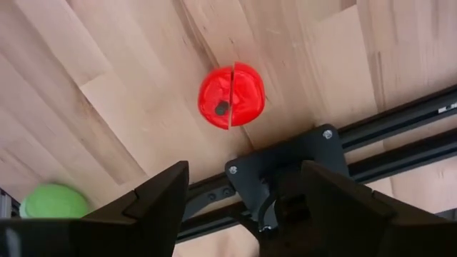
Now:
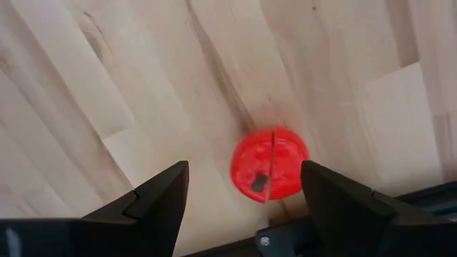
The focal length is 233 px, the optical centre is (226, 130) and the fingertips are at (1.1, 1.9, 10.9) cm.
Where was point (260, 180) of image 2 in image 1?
[222, 104]
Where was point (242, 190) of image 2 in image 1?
[208, 119]
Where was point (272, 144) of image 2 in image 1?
[232, 75]
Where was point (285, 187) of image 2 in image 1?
[245, 113]
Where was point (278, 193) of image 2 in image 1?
[239, 120]
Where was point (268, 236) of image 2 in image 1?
[236, 166]
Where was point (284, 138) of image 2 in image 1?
[242, 70]
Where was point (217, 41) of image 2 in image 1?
out of view
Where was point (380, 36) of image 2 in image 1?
out of view
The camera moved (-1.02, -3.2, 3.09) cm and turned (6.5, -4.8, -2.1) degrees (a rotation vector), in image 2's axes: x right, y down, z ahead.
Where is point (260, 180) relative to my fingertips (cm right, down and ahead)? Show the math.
Same point in image 1: (222, 104)
Lens distortion: small
With the camera's turn undone = (222, 104) rotated by (-6.5, 4.8, 2.1) degrees = (242, 131)
Shift in y = 131 - 180 = -49 px
Pixels from centre = 131 - 130 = 1 px
Depth = (focal length * move down - pixels from centre * move ahead) / shift = (233 * (-3.2) - 1 * 3.09) / (-49) = (-745.6 - 3.09) / (-49) = -748.69 / (-49) = 15.3 cm
Right of the camera = (x - centre x) * depth / focal length = (260 - 226) * 15.3 / 233 = 2.2 cm
Down from the camera = (y - centre y) * depth / focal length = (180 - 130) * 15.3 / 233 = 3.3 cm
From the fingertips = (right, down, depth) - fingertips = (2.2, 3.3, 15.3) - (1.1, 1.9, 10.9) = (1.1, 1.4, 4.4) cm
Between the fingers? no
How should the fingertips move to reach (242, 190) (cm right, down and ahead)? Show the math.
Same point in image 1: (208, 119)
Lens distortion: small
With the camera's turn undone = (208, 119) rotated by (-6.5, 4.8, 2.1) degrees = (227, 145)
Shift in y = 145 - 190 = -45 px
Pixels from centre = 145 - 130 = 15 px
Depth = (focal length * move down - pixels from centre * move ahead) / shift = (233 * (-3.2) - 15 * 3.09) / (-45) = (-745.6 - 46.35) / (-45) = -791.95 / (-45) = 17.6 cm
Right of the camera = (x - centre x) * depth / focal length = (242 - 226) * 17.6 / 233 = 1.2 cm
Down from the camera = (y - centre y) * depth / focal length = (190 - 130) * 17.6 / 233 = 4.5 cm
From the fingertips = (right, down, depth) - fingertips = (1.2, 4.5, 17.6) - (1.1, 1.9, 10.9) = (0.1, 2.6, 6.7) cm
Between the fingers? no
